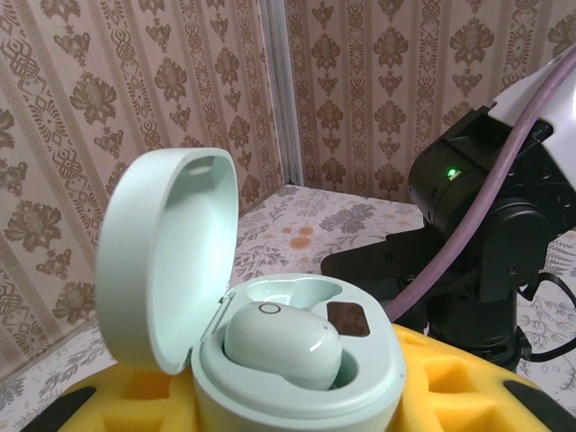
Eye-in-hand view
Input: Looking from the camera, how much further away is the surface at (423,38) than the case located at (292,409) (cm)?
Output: roughly 57.5 cm
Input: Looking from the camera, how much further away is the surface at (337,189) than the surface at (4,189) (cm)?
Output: roughly 45.2 cm
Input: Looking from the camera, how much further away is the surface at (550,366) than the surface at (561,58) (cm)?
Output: roughly 19.0 cm
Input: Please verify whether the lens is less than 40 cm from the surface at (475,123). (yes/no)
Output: yes
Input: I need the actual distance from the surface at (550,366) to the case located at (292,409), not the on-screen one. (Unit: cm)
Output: roughly 44.7 cm
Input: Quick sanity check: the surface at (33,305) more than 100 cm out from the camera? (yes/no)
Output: no
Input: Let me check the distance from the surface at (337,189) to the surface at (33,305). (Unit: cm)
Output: roughly 65.5 cm
